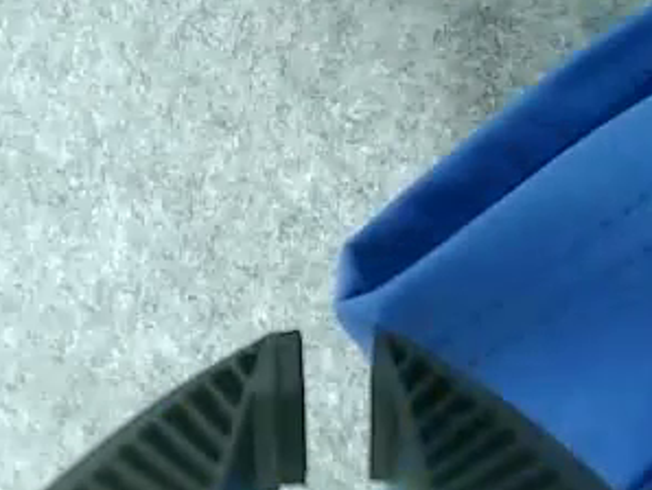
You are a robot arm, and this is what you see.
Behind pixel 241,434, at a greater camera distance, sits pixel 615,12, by 9.0 cm.
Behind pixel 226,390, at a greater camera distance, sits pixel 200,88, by 12.9 cm.
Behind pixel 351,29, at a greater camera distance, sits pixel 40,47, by 4.3 cm.
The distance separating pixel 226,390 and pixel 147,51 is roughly 15.5 cm.
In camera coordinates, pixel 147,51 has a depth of 25.8 cm.
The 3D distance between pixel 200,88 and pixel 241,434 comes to 15.3 cm.
